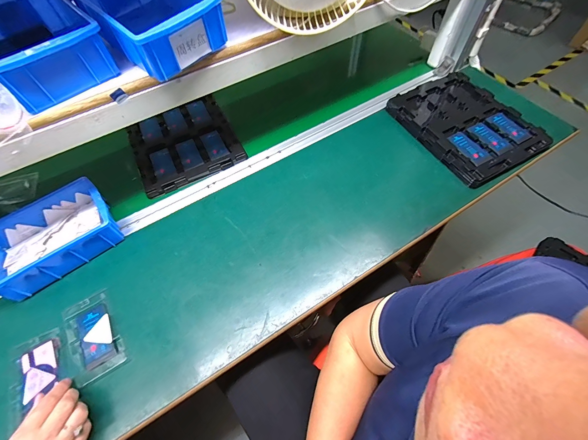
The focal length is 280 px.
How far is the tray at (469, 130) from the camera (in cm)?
62.2
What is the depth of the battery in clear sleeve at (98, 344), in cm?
43.0
